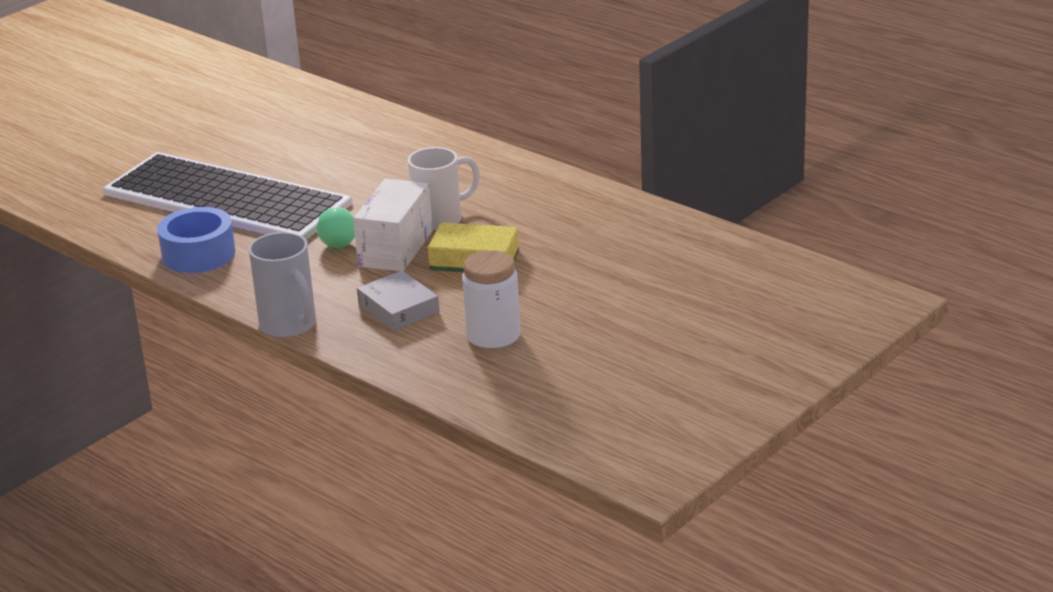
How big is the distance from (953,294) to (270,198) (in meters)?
2.021

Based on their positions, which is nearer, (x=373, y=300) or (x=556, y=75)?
(x=373, y=300)

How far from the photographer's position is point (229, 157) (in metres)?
3.016

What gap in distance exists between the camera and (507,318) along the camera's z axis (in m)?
2.485

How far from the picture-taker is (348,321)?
2.582 metres

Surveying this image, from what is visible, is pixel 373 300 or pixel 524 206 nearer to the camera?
pixel 373 300

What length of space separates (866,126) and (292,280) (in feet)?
9.495

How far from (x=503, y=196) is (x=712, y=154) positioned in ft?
5.682

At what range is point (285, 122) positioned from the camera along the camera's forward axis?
3.112 metres

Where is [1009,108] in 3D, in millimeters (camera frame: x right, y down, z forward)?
(1271, -494, 5177)

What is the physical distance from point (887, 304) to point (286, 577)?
1500mm

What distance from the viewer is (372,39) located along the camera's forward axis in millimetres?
5772

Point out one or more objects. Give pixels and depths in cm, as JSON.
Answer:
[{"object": "jar", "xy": [491, 299], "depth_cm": 246.3}, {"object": "box", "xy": [398, 300], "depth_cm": 257.1}]

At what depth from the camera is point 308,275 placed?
8.334 feet

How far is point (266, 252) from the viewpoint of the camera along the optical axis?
256.8 cm

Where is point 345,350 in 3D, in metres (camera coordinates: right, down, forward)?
(-0.231, 0.070, 2.521)

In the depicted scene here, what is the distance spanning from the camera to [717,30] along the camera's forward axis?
14.385 ft

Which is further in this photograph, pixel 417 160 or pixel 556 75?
pixel 556 75
